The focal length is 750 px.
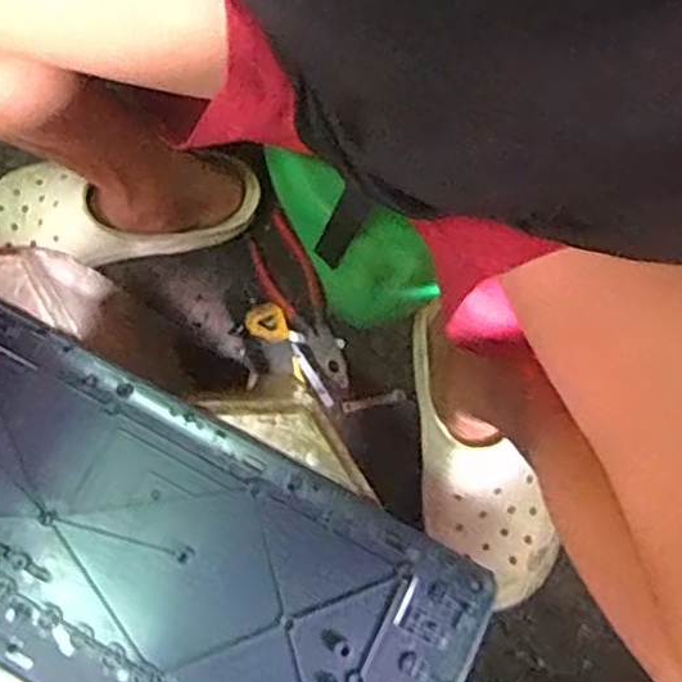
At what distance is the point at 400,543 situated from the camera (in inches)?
15.99

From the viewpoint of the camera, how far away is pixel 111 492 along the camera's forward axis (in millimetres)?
398

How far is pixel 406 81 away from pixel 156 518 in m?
0.26

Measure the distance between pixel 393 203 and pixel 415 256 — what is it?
0.10 meters

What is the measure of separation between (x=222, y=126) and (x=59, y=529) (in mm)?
268

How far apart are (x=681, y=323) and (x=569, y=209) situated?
7.0 cm

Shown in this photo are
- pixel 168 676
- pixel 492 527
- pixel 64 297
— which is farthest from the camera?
pixel 492 527

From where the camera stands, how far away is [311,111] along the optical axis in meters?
0.43

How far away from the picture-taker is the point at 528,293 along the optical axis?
0.41 metres

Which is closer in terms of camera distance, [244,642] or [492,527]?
[244,642]

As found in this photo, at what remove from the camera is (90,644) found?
0.38m

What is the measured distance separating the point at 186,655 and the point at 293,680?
5.5 cm

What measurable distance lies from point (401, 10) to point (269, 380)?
383mm

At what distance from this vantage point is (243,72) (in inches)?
16.89

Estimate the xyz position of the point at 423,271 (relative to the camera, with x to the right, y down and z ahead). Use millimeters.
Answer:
(58, -51, 548)

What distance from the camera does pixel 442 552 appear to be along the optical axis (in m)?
0.41

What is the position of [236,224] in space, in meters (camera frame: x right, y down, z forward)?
(-0.094, -0.106, 0.659)

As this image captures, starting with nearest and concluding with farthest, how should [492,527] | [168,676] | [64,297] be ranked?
1. [168,676]
2. [64,297]
3. [492,527]

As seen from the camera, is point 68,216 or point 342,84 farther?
point 68,216

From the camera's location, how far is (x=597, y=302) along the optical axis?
1.216 ft

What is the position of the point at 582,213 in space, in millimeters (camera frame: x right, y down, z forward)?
(112, -60, 358)

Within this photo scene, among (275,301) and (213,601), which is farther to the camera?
(275,301)

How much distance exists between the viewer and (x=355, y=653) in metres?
0.39
